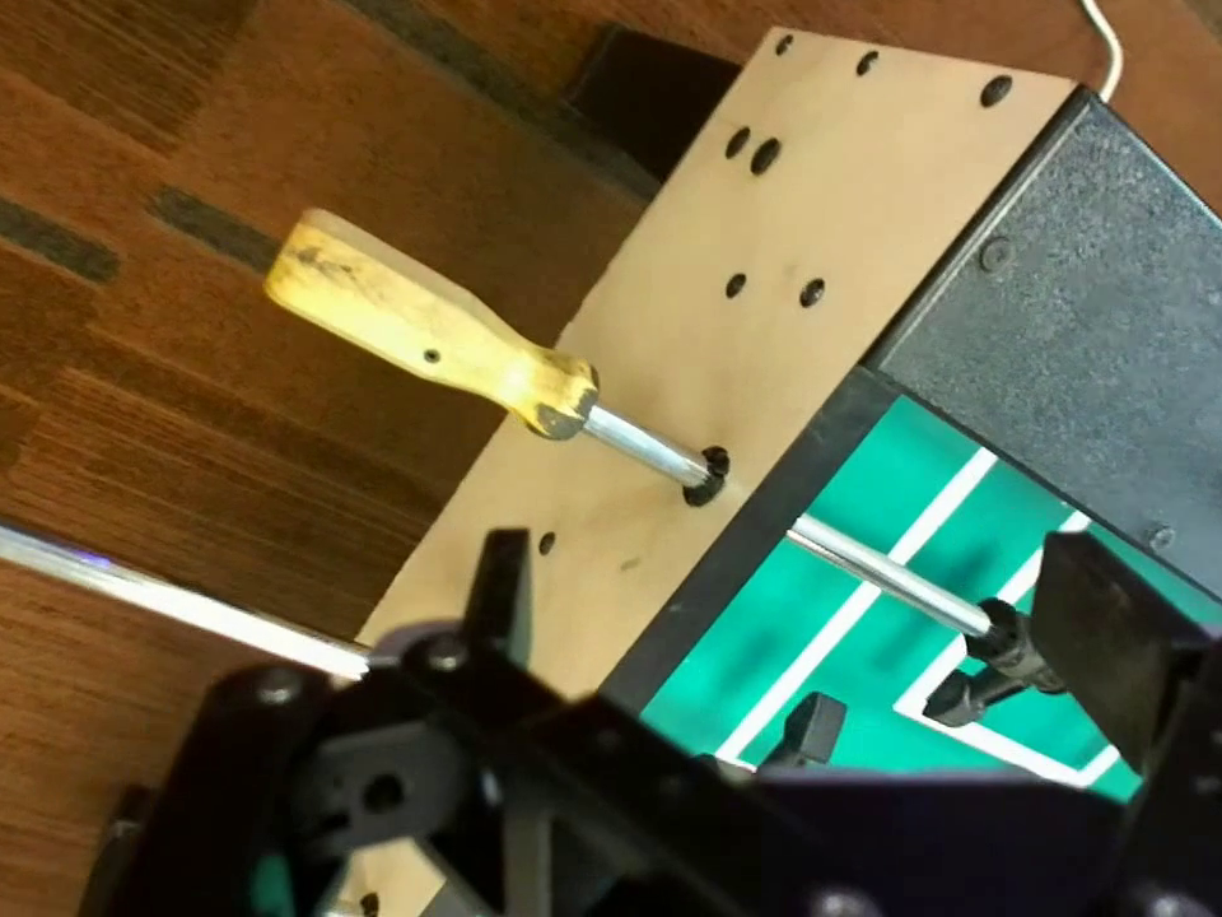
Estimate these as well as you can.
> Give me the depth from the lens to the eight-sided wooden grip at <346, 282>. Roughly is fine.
It's about 322 mm away.
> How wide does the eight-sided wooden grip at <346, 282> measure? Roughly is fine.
I'd put it at 36 mm.
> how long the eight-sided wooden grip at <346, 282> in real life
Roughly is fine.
I'd put the eight-sided wooden grip at <346, 282> at 125 mm.
